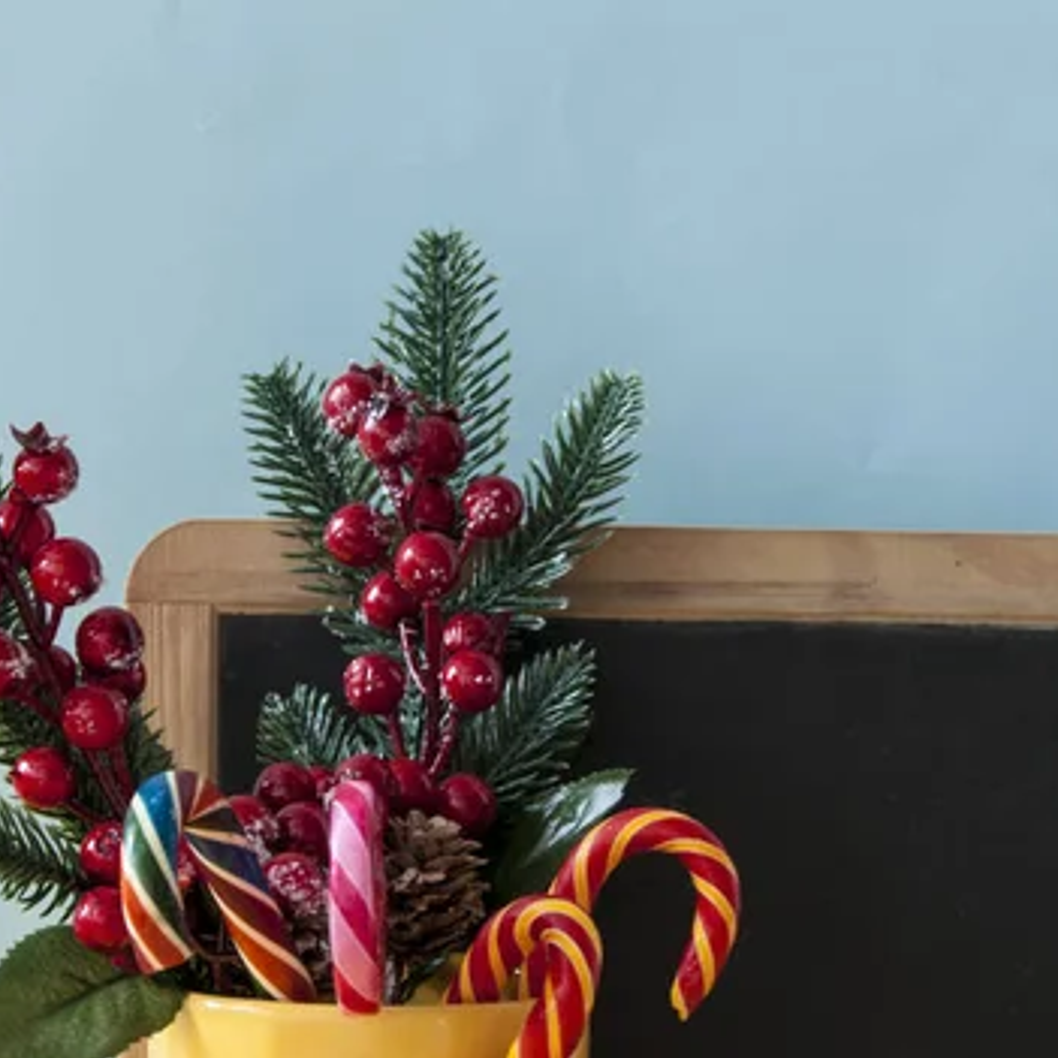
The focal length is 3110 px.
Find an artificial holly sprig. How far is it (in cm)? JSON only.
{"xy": [37, 655], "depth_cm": 66.8}
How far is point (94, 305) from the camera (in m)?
0.826
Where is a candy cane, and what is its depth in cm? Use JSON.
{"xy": [357, 896], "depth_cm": 62.2}
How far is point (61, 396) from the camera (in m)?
0.825
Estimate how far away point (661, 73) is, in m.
0.821
